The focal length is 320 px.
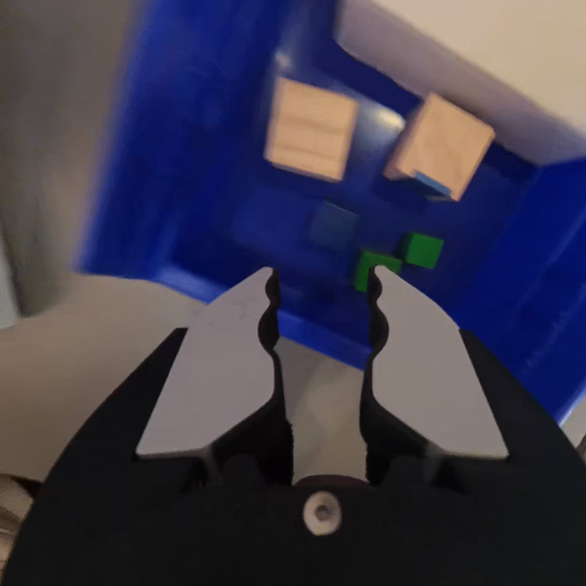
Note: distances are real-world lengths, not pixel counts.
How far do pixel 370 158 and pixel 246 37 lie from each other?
93 millimetres

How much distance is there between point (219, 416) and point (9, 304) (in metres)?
0.232

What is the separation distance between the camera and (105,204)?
0.395 ft

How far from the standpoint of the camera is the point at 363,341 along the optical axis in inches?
8.57

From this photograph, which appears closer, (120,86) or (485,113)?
(485,113)

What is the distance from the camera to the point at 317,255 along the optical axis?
0.721 ft

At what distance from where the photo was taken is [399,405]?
2.68 inches

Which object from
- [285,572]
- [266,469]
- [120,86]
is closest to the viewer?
[285,572]

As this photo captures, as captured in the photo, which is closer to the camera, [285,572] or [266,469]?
[285,572]

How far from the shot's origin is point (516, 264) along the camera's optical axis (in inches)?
7.35

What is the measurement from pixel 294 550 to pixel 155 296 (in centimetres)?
21.6

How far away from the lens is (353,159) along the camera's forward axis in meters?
0.201

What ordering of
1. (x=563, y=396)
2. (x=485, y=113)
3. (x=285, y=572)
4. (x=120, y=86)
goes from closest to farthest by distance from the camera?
(x=285, y=572) < (x=563, y=396) < (x=485, y=113) < (x=120, y=86)

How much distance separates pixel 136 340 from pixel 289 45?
22.0cm

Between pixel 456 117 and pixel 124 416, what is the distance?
0.617 feet

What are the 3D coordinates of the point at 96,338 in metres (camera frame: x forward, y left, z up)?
(0.247, 0.140, -0.033)

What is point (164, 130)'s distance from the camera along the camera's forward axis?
12.8 centimetres

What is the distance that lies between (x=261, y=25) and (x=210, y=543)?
199 millimetres

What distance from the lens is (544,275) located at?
0.540ft

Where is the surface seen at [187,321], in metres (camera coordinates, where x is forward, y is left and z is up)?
(0.240, 0.074, -0.020)

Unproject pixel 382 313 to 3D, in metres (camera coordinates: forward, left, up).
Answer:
(0.096, -0.029, -0.006)

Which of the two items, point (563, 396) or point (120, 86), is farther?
point (120, 86)

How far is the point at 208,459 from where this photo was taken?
64 millimetres
